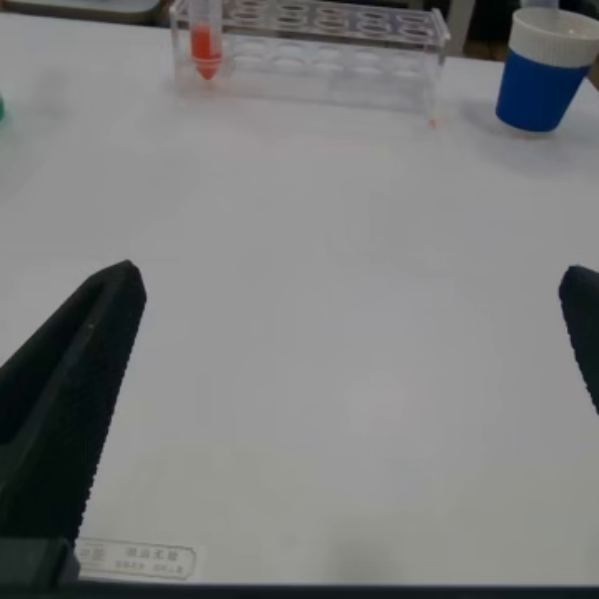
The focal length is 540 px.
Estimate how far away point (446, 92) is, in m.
0.551
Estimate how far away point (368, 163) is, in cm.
44.1
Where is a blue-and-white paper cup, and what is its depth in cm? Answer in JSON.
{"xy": [558, 39], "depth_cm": 42.6}
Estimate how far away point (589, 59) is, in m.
0.446
